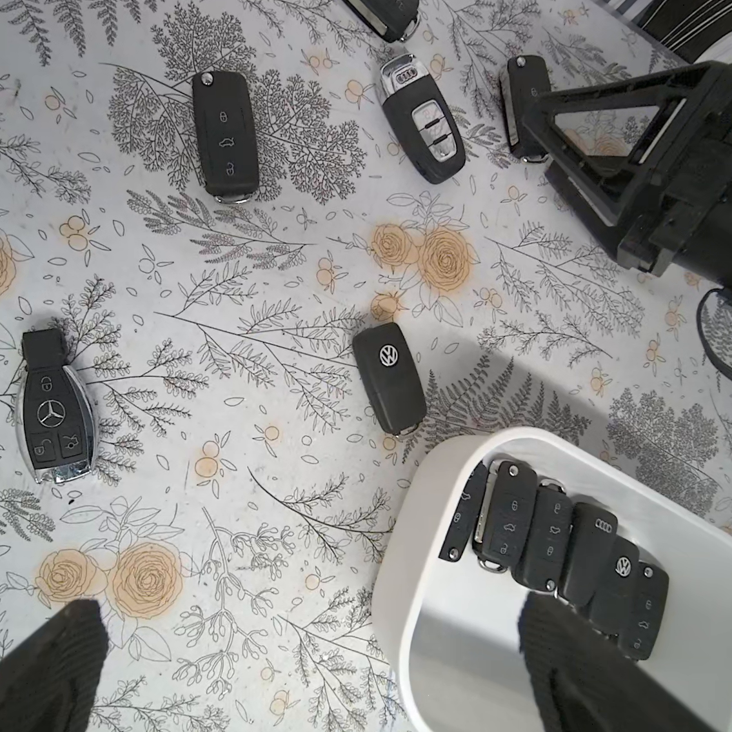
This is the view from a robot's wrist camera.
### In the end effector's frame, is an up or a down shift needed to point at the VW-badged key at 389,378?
down

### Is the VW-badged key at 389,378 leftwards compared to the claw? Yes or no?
no

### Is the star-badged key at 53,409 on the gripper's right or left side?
left

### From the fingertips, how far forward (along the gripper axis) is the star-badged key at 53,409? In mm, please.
126 millimeters

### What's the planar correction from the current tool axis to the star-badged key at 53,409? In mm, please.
left: 127 millimeters, down: 29 millimeters

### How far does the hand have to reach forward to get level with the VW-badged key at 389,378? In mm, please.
176 millimeters

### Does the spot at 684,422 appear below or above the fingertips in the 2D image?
above

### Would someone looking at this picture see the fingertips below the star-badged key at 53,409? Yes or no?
yes

